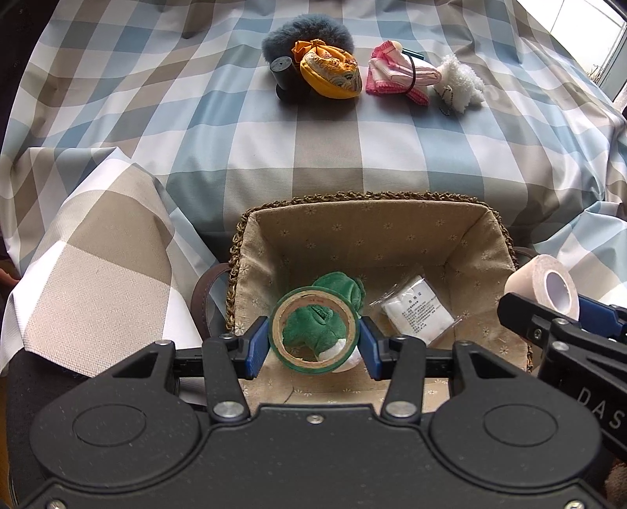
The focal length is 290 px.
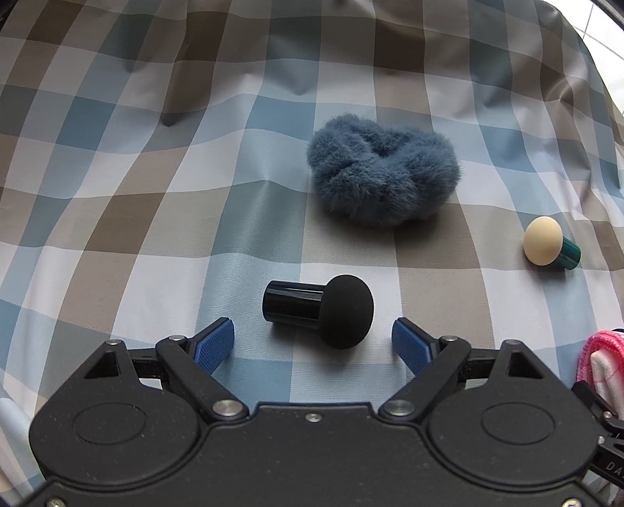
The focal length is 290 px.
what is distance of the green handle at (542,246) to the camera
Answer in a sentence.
The camera is separated from the green handle at (542,246) by 16.8 cm.

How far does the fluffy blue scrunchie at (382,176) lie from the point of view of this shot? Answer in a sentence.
The z-distance from the camera to the fluffy blue scrunchie at (382,176) is 17.2 cm.

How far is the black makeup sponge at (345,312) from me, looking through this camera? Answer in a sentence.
From the lens, the black makeup sponge at (345,312) is about 13.6 cm away.

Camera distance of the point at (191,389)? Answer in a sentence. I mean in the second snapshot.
The distance from the camera to the point at (191,389) is 6.4 cm.

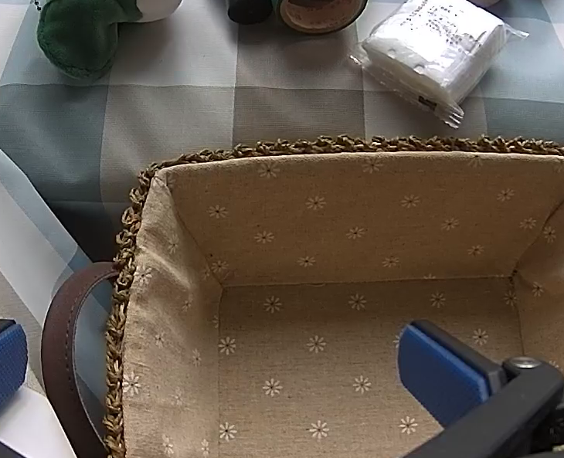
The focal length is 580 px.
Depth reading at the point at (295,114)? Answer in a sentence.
The point at (295,114) lies at roughly 27.0 cm from the camera.

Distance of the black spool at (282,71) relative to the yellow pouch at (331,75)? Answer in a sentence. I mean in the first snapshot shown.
The distance from the yellow pouch at (331,75) to the black spool at (282,71) is 4.8 cm.

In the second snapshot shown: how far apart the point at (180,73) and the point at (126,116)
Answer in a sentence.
A string stretched from the point at (180,73) to the point at (126,116) would measure 8.0 cm.

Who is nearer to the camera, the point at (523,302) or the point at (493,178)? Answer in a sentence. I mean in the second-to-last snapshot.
Between the point at (523,302) and the point at (493,178), the one more in the foreground is the point at (523,302).

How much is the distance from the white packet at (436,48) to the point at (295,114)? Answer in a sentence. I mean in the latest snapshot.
A straight line from the white packet at (436,48) to the point at (295,114) would be 7.4 cm long.

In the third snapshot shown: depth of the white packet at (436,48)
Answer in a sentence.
The white packet at (436,48) is at a depth of 25.5 cm.

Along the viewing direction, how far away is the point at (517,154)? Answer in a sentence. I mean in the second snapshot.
The camera is separated from the point at (517,154) by 25.8 cm.

